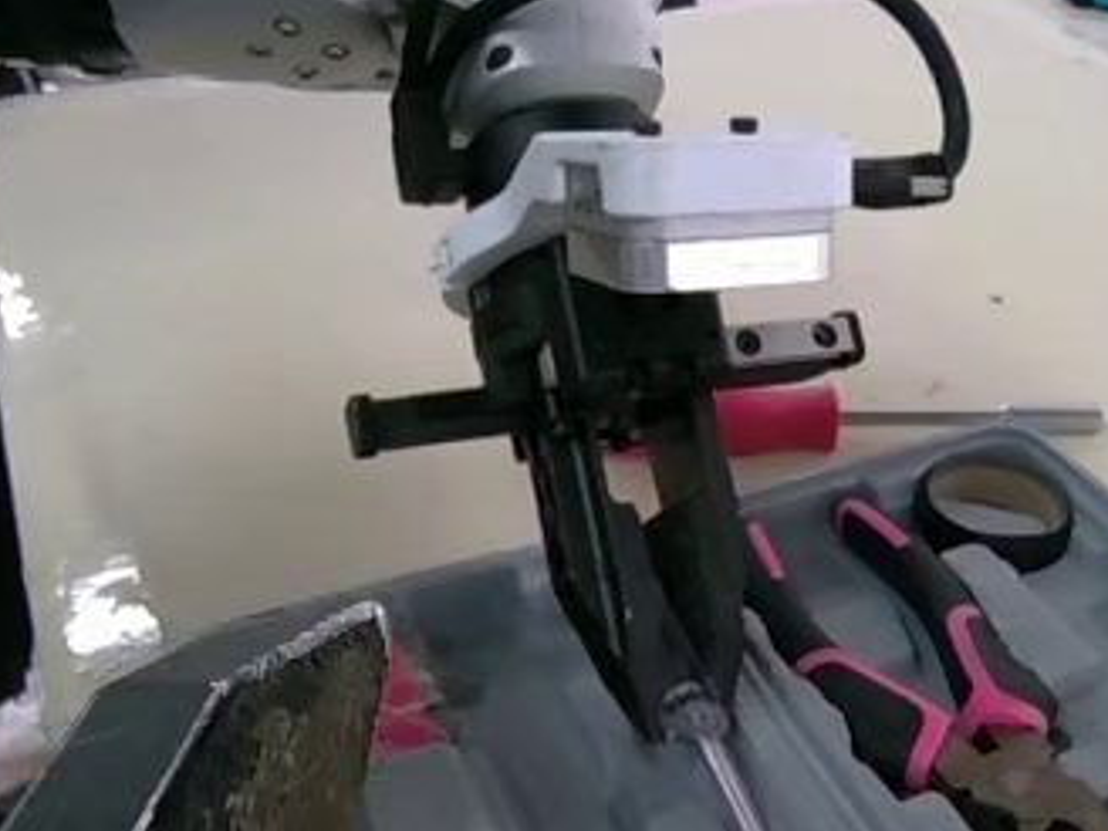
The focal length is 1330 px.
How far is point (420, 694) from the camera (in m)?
0.31
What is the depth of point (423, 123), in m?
0.29
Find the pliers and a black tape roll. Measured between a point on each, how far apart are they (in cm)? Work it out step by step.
Pliers: at (1042, 819), depth ≈ 27.2 cm
Black tape roll: at (974, 477), depth ≈ 36.7 cm
Offset in the image plane ≈ 7.6 cm
Depth offset = 36.7 - 27.2 = 9.5 cm
Total distance = √(offset in the image plane² + depth offset²) = √(7.6² + 9.5²) = 12.2 cm
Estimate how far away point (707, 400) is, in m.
0.29
